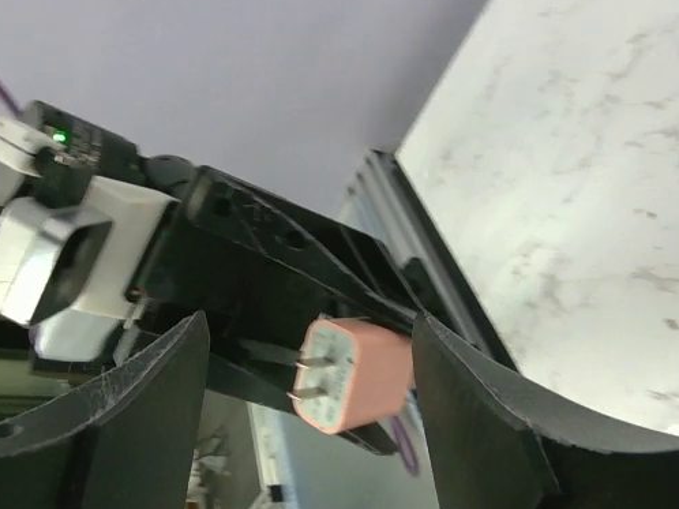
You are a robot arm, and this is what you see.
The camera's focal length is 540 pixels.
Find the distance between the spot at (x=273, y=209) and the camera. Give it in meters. Approx. 0.214 m
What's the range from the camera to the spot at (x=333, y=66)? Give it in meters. Approx. 0.707 m
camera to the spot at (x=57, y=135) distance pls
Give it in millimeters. Approx. 243 mm
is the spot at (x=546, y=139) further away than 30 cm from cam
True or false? True
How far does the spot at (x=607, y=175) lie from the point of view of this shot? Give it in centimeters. Approx. 46.7 cm
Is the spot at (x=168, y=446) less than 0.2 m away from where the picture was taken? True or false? True
